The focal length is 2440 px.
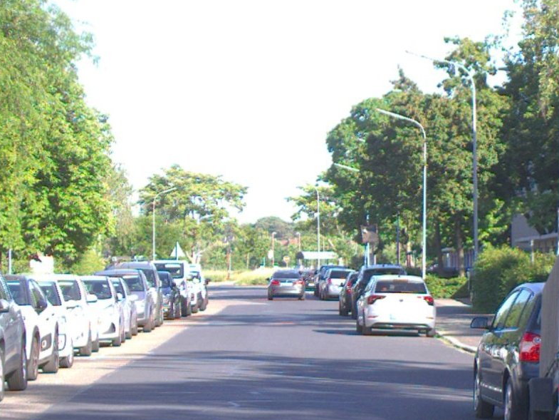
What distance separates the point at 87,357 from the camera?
38369 mm

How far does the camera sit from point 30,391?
29260 mm

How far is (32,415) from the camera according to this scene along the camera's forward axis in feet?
82.2

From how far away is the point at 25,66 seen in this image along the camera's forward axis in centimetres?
5524

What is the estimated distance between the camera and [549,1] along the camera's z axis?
55404mm

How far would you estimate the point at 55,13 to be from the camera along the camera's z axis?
189 ft

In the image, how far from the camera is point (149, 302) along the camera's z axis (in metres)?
56.0

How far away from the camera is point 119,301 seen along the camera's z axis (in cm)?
4727

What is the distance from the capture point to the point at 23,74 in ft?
186
